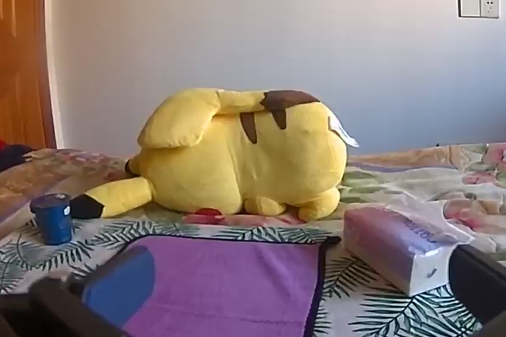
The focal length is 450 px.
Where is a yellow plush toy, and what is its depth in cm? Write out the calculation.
Location: (259, 153)
Endpoints: (214, 209), (215, 90)
Size in pixels = √((215 - 214)² + (209 - 90)²) = 119 px
Actual size ≈ 21.5 cm
Depth = focal length · actual size / size in pixels = 450 · 21.5 / 119 = 81.3 cm
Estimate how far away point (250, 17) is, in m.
1.749
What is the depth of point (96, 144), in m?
1.971
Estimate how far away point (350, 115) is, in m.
1.792
